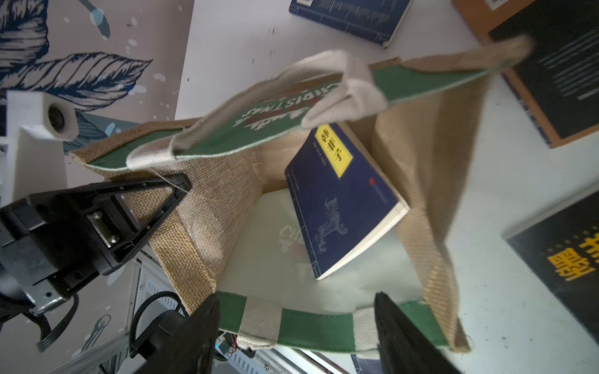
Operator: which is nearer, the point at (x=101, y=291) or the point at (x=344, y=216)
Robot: Out of the point at (x=101, y=291) and the point at (x=344, y=216), closest to the camera is the point at (x=344, y=216).
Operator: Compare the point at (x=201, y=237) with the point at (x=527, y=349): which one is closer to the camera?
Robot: Between the point at (x=201, y=237) and the point at (x=527, y=349), the lens is nearest to the point at (x=201, y=237).
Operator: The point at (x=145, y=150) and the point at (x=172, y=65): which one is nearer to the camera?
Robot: Depth-wise, of the point at (x=145, y=150) and the point at (x=172, y=65), the nearer is the point at (x=145, y=150).
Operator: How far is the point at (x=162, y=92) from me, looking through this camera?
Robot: The point at (x=162, y=92) appears at a camera distance of 52.4 centimetres.
